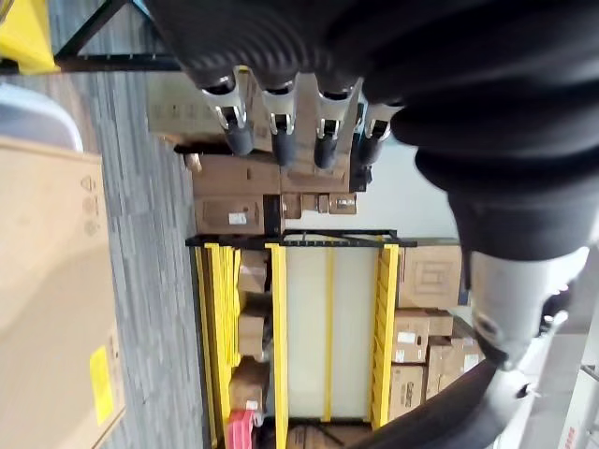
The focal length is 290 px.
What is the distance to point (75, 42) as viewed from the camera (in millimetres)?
607

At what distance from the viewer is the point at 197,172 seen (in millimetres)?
1592

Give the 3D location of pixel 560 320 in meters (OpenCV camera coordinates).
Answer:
(0.085, 0.027, 0.095)

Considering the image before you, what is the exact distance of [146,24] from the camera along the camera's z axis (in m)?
1.072

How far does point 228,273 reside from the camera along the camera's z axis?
168.8 cm

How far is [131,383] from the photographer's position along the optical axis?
120.0cm

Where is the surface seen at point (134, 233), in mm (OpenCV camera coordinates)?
(-715, -34, 1157)

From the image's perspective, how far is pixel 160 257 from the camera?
135.7 centimetres

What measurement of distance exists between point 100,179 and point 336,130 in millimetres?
408

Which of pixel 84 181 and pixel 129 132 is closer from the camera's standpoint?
pixel 84 181

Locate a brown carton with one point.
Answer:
(47,282)

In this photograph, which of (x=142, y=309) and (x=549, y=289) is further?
(x=142, y=309)

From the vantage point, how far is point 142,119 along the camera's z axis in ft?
3.797

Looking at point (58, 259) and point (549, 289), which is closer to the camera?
point (549, 289)

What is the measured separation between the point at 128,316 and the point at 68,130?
3.210 feet

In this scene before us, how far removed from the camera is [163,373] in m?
1.446

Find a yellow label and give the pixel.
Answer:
[101,385]

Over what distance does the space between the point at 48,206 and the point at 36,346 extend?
6.13 inches

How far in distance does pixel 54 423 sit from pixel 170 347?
4.295ft
